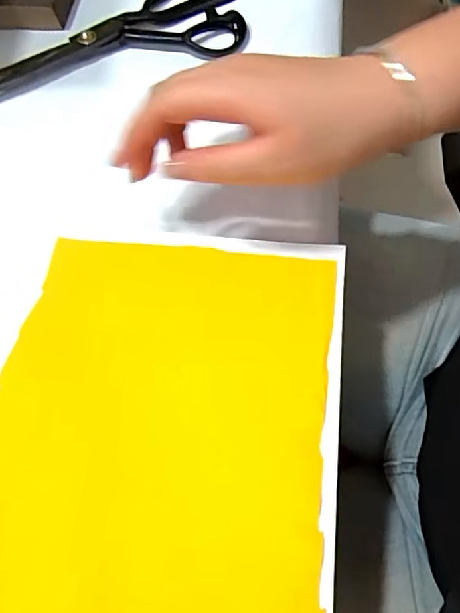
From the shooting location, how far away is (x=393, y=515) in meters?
0.432

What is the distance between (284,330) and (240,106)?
0.146 metres

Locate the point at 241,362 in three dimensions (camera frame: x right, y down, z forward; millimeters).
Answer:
(7, 35, 335)

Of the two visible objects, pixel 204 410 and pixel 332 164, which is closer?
pixel 332 164

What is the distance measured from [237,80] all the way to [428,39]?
11.6cm

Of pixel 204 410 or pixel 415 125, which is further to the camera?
pixel 204 410

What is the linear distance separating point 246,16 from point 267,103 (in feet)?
0.710

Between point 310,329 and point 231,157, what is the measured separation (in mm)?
126

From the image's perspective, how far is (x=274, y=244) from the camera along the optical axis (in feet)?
1.101

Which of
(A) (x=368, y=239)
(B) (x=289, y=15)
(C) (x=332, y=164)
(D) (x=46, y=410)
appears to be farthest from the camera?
(A) (x=368, y=239)

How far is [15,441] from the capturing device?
1.049 feet

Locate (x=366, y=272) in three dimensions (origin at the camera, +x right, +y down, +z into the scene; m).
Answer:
(0.123, -0.031, 0.454)

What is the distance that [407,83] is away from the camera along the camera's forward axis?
264 millimetres

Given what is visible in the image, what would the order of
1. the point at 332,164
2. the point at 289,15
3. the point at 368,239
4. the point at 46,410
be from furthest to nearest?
the point at 368,239 > the point at 289,15 > the point at 46,410 > the point at 332,164

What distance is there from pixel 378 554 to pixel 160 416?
22.0 cm

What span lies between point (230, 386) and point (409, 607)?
0.707 feet

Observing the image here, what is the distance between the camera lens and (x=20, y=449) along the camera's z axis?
31.9 centimetres

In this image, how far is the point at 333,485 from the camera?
29.5 cm

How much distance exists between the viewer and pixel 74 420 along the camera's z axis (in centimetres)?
32.6

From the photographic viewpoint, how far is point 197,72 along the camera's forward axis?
10.41 inches

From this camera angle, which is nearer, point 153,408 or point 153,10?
point 153,408

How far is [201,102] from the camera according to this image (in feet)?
0.859

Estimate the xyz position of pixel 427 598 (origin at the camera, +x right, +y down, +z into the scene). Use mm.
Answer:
(142, 207, 387)
